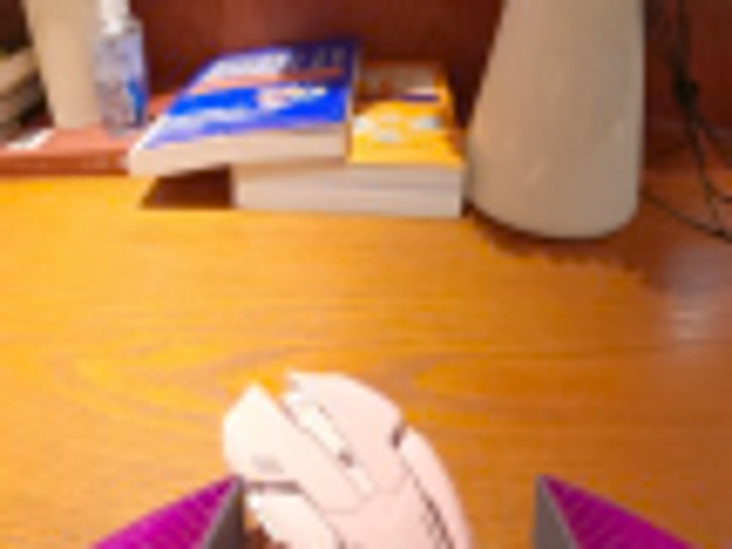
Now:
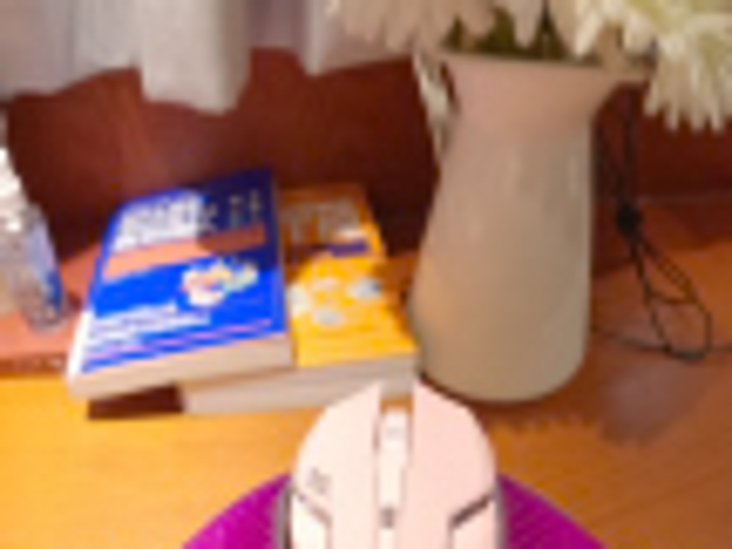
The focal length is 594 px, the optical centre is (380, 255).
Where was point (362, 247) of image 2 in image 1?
[432, 99]
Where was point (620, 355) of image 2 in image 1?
[673, 227]
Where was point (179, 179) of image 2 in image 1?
[274, 39]
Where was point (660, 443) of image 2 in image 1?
[704, 302]
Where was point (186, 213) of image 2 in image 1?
[274, 60]
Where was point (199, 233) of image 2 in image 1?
[283, 70]
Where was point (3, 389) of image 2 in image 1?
[69, 185]
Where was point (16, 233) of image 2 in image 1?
[114, 35]
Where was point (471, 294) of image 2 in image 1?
[521, 114]
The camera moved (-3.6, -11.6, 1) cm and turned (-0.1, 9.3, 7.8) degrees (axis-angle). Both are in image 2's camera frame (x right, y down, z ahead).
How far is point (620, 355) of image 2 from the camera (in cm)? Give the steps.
Match in image 1: (673, 227)
Lens distortion: too large to triangulate
Depth by eye ≈ 40.3 cm
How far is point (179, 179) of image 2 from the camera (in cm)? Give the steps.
Match in image 1: (274, 39)
Lens distortion: too large to triangulate
Depth by eye ≈ 48.8 cm
